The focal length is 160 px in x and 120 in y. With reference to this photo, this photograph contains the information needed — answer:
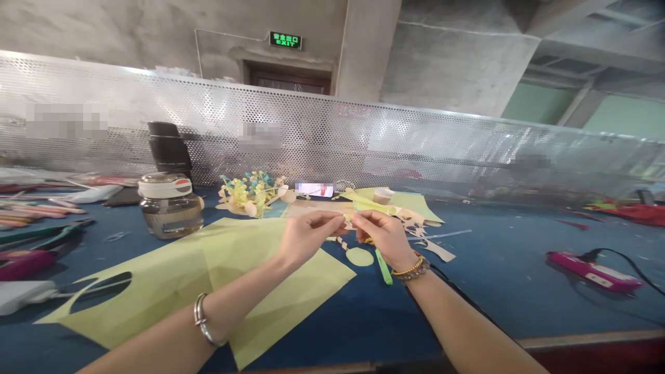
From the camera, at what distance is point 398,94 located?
2013 mm

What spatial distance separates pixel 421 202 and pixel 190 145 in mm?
932

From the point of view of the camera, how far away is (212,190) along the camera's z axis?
0.639 m

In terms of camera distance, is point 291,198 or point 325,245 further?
point 291,198

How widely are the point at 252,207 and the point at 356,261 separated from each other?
0.330 meters

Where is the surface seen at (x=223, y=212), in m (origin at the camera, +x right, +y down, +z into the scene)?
(-0.337, 0.104, 0.494)

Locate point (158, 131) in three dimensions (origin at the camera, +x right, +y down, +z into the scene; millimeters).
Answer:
(-544, -226, 502)

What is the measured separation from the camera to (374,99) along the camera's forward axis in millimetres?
1751

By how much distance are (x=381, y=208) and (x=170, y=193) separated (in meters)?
0.539

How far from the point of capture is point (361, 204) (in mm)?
586

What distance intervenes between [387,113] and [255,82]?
2037 mm

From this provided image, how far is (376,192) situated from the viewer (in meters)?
0.596

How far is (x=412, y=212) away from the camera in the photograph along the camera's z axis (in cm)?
50.5

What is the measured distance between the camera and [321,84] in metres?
1.888

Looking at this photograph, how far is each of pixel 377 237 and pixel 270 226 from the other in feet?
0.765

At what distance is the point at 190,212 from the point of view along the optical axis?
368 millimetres

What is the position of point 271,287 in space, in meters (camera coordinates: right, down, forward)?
(-0.075, 0.157, 0.192)

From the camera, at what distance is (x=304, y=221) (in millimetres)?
239

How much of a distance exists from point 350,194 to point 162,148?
66.5 centimetres
